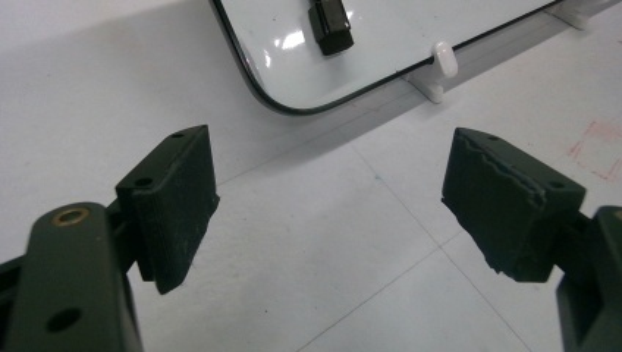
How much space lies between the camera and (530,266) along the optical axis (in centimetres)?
7.9

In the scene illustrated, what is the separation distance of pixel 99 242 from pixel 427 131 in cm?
18.9

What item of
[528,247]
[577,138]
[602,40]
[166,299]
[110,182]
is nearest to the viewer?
[528,247]

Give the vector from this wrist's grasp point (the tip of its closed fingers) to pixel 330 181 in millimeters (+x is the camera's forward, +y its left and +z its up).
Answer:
(74, -6, -7)

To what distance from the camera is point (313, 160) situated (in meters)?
0.189

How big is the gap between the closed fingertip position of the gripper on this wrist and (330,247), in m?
0.067

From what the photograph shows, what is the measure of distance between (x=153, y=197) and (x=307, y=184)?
11.4 cm

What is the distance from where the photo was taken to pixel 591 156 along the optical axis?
199mm

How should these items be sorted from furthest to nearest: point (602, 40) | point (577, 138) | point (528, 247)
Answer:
point (602, 40)
point (577, 138)
point (528, 247)

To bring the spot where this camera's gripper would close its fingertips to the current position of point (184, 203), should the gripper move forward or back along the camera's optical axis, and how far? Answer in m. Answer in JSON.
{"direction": "back", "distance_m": 0.025}

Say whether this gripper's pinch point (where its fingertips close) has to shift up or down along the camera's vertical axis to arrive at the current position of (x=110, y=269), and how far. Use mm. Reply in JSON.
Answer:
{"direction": "down", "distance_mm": 21}

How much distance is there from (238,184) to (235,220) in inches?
0.88

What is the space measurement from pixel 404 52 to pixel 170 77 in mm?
157

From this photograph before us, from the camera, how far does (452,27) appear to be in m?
0.199

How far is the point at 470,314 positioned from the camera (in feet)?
0.480

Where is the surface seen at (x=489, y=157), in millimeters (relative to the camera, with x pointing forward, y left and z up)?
(88, -49, 5)

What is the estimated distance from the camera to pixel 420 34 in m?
0.190

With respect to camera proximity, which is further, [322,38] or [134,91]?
[134,91]

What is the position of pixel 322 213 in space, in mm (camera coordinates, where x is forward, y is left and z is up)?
(171, -6, -20)

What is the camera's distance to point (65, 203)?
167 mm

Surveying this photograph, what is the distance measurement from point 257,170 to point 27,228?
0.119m

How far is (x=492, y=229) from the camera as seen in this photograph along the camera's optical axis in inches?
3.42

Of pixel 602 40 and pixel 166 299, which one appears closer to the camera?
pixel 166 299

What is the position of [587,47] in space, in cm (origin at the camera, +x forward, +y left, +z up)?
(25.8, -22.5, 10.5)

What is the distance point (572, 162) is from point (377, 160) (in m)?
0.123

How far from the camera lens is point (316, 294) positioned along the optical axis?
14.9 centimetres

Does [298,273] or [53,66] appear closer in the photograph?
[298,273]
